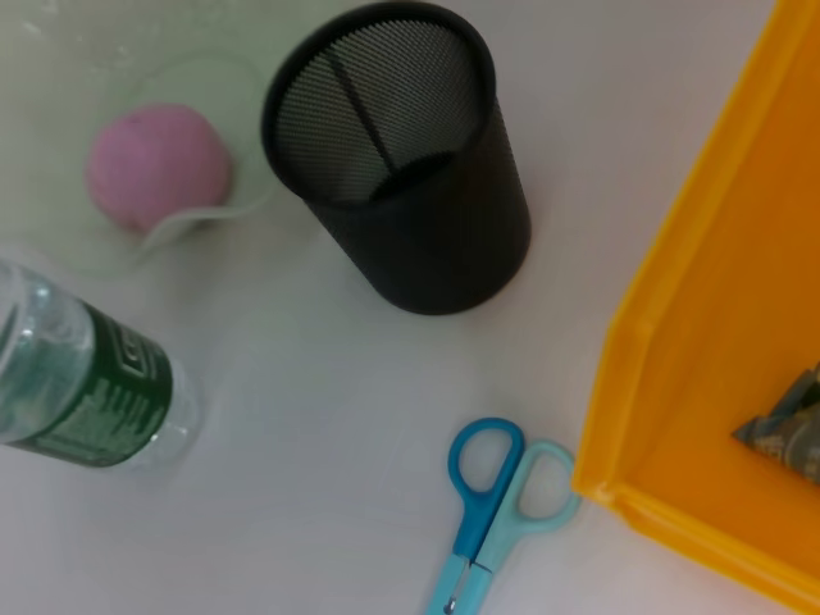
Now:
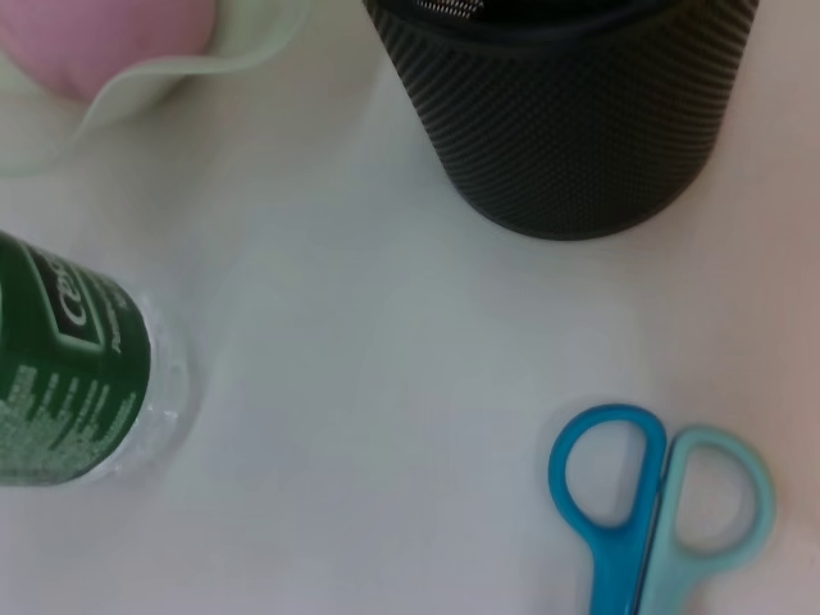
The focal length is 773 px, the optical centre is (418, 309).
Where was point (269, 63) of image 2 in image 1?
[262, 208]
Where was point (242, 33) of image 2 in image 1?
[246, 190]
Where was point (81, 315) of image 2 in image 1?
[134, 355]
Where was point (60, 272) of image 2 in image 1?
[124, 331]
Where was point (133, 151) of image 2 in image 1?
[172, 264]
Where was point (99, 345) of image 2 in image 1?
[143, 373]
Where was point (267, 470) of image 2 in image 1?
[245, 467]
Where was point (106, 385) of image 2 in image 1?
[146, 398]
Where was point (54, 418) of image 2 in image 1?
[115, 413]
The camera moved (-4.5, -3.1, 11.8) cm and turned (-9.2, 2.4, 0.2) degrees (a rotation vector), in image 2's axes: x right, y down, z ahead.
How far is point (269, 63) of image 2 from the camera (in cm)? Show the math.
Match in image 1: (262, 208)
Lens distortion: small
With the camera's turn undone = (262, 208) rotated by (9.2, -2.4, -0.2) degrees = (221, 77)
Parallax in x = 221 - 269 = -48 px
Pixels from centre = 221 - 418 = -197 px
Depth = (focal length · move right - pixels from centre · move ahead) / parallax = (773 · (-4.5) - (-197) · 11.8) / (-48) = (-3478.5 - (-2324.6)) / (-48) = -1153.9 / (-48) = 24.0 cm
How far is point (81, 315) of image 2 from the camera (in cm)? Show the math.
Match in image 1: (134, 355)
Lens distortion: small
With the camera's turn undone = (134, 355) rotated by (9.2, -2.4, -0.2) degrees = (96, 231)
Parallax in y = 231 - 315 = -84 px
Pixels from centre = 231 - 309 = -78 px
Depth = (focal length · move down - pixels from centre · move ahead) / parallax = (773 · (-3.1) - (-78) · 11.8) / (-84) = (-2396.3 - (-920.4)) / (-84) = -1475.9 / (-84) = 17.6 cm
